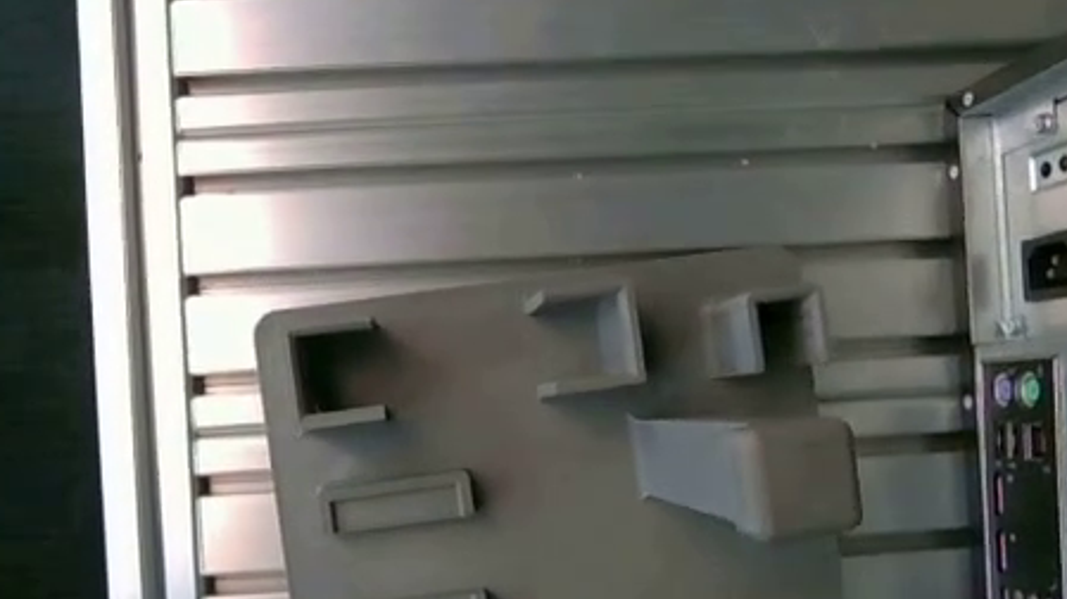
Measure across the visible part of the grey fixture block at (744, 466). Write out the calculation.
True size ~ 2.9 cm
Edges: (744, 422), (746, 534)
Size in the image = sqrt((746 - 744)**2 + (534 - 422)**2) = 112 px
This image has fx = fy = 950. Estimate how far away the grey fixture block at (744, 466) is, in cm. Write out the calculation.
Depth = focal length * true size / size in the image = 950 * 2.9 / 112 = 24.6 cm
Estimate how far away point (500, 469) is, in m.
0.369
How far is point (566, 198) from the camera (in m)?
0.377
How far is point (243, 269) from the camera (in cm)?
37.5
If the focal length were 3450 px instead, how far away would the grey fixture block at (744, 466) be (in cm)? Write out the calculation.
Depth = focal length * true size / size in the image = 3450 * 2.9 / 112 = 89.3 cm
